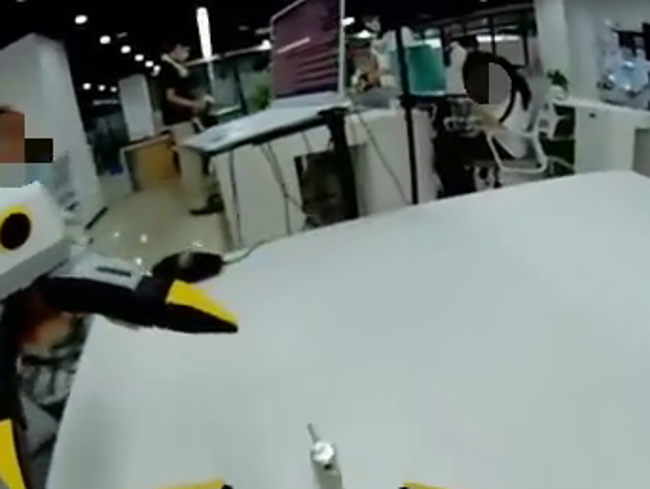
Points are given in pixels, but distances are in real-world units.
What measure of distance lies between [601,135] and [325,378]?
338.1cm

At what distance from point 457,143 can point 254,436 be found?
2.254m

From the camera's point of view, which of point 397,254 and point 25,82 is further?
point 25,82

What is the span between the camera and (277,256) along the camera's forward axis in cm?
55.5

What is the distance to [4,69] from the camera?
9.296ft

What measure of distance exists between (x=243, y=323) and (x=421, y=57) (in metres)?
1.734

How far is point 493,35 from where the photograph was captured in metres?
4.978

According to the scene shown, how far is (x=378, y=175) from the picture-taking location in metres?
2.122

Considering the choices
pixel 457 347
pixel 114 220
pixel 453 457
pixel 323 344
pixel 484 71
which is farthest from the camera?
pixel 114 220

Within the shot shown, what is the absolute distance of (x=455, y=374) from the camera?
0.293 m

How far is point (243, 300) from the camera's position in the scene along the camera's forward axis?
0.453 metres

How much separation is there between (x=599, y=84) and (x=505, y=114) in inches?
130.93

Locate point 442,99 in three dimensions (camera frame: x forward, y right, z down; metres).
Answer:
(1.769, 0.552, -0.699)

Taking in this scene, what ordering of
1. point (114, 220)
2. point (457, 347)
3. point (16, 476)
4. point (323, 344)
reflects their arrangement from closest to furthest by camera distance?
point (16, 476) → point (457, 347) → point (323, 344) → point (114, 220)

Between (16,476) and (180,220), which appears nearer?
(16,476)

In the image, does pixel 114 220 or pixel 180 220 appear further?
pixel 114 220

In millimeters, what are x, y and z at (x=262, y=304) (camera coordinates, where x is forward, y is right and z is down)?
(439, -69, 66)

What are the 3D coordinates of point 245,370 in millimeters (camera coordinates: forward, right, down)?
(335, -70, 109)

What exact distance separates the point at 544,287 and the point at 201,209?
3.656 meters

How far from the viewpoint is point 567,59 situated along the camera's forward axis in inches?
169.51

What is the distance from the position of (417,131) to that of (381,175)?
12.73 inches

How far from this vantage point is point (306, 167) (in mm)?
2114

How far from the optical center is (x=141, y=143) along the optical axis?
4.822 m
